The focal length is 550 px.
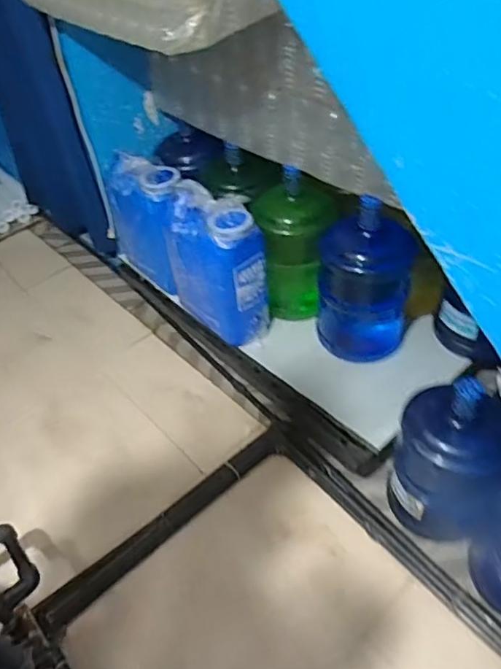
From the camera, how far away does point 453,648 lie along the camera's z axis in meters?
1.30

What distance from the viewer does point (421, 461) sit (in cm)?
129.5

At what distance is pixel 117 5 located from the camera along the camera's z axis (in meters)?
1.16

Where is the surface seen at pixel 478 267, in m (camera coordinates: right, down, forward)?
(0.335, -0.099, 0.811)

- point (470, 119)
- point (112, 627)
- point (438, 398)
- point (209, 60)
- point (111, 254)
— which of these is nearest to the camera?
point (470, 119)

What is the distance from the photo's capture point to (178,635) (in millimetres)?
1392

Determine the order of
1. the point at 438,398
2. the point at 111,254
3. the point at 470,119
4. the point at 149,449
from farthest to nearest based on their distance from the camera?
the point at 111,254, the point at 149,449, the point at 438,398, the point at 470,119

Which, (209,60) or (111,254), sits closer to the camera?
(209,60)

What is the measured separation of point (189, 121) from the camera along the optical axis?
5.972ft

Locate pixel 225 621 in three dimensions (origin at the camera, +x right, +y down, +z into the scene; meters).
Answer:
(-0.064, 0.742, 1.415)

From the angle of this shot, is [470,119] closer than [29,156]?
Yes

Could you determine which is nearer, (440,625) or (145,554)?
(440,625)

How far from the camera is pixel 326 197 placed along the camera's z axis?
65.38 inches

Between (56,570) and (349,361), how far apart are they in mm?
1022

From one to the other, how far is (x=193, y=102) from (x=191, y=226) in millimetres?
461

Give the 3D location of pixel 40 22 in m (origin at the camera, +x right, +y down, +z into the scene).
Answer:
(-0.615, -0.911, 1.601)

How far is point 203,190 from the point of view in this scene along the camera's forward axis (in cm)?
157.7

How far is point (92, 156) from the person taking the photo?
193.9 cm

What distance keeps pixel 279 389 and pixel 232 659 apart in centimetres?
71.9

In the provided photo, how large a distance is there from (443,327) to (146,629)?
1181 millimetres

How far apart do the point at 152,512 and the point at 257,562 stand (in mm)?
371

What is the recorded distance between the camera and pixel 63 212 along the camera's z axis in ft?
8.18

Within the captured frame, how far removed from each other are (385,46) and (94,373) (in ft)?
5.02
